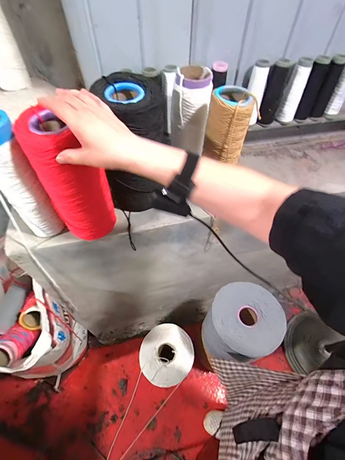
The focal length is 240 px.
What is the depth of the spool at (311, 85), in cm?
71.9
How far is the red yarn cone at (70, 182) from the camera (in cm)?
48.5
